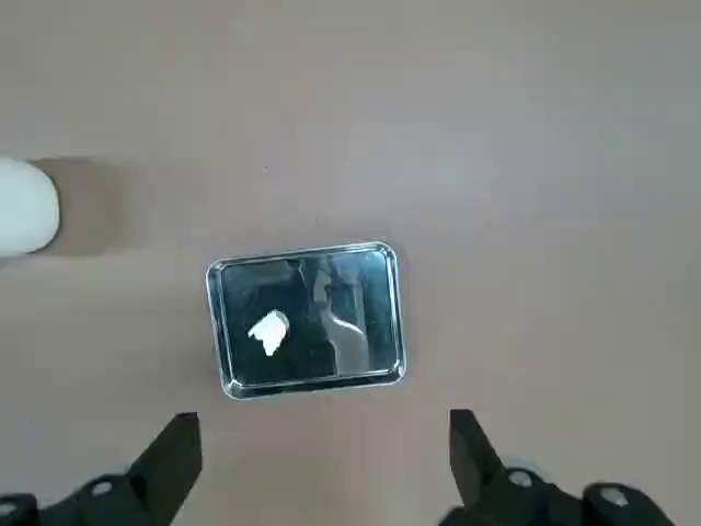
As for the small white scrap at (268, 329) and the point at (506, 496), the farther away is the small white scrap at (268, 329).
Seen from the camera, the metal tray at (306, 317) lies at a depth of 23.7 inches.
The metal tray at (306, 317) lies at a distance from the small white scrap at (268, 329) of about 2.2 inches.
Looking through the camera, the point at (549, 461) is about 24.8 inches away.
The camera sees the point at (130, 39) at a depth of 22.3 inches.
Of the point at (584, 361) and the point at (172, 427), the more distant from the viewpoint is the point at (584, 361).
